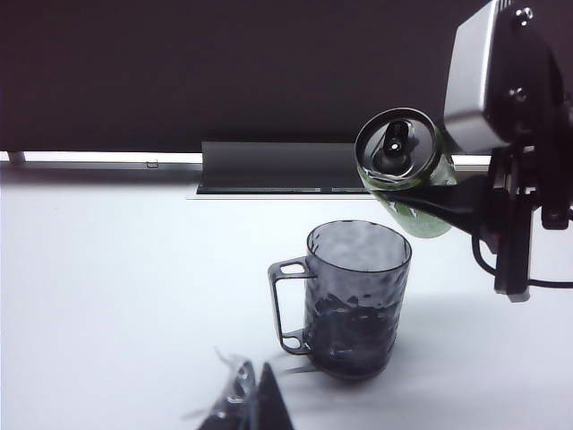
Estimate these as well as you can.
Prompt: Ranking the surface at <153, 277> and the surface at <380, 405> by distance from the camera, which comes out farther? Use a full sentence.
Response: Of the surface at <153, 277> and the surface at <380, 405>, the one with the larger depth is the surface at <153, 277>.

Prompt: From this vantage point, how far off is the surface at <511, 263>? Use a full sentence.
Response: The camera sees the surface at <511, 263> at a depth of 22.5 centimetres.

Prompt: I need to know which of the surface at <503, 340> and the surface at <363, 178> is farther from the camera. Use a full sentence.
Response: Seen from the camera, of the surface at <503, 340> and the surface at <363, 178> the further one is the surface at <503, 340>.

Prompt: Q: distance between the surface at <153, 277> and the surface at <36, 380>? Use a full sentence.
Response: Between the surface at <153, 277> and the surface at <36, 380>, the distance is 13.9 centimetres.

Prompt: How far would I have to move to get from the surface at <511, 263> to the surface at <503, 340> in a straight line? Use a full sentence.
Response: From the surface at <511, 263> to the surface at <503, 340> it is 16.0 centimetres.

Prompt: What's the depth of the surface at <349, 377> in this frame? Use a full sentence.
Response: The range from the camera to the surface at <349, 377> is 30.5 centimetres.

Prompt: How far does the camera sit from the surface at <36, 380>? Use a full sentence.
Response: The surface at <36, 380> sits 29.5 centimetres from the camera.

